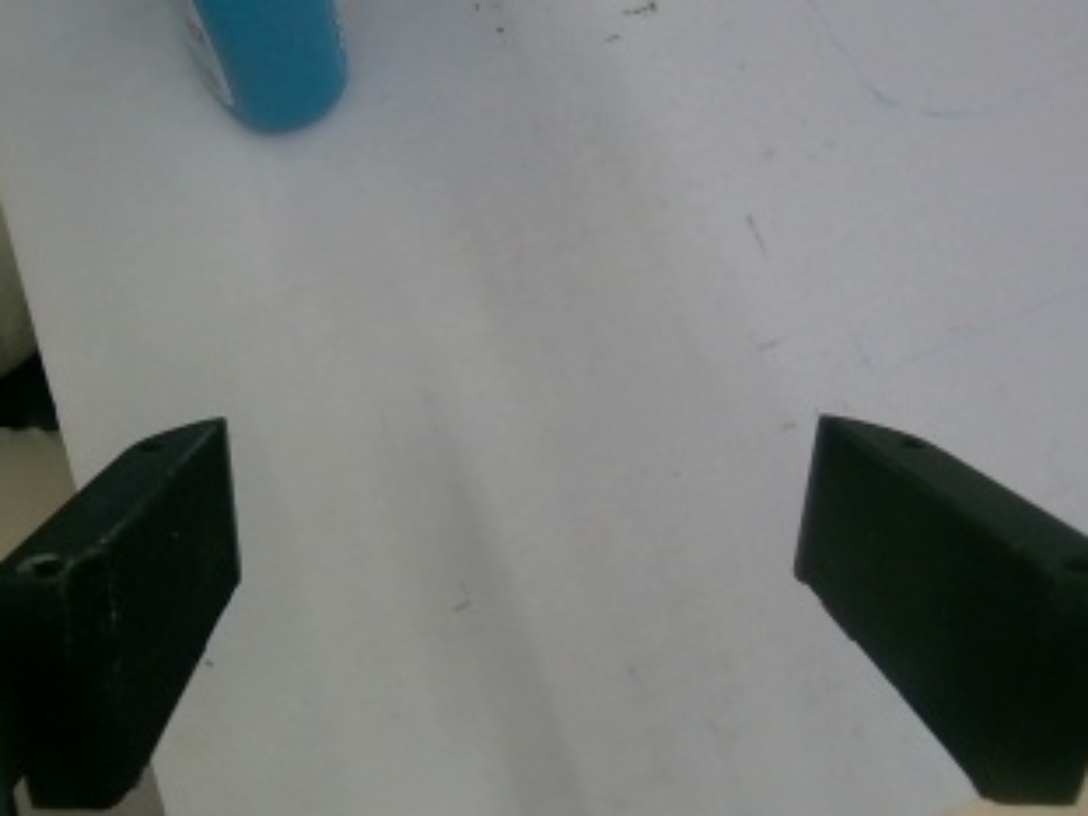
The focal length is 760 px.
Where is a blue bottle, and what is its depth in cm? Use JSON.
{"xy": [264, 43], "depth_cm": 22.1}
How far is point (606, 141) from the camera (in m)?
0.265
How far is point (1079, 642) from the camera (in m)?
0.064
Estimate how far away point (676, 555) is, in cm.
23.1
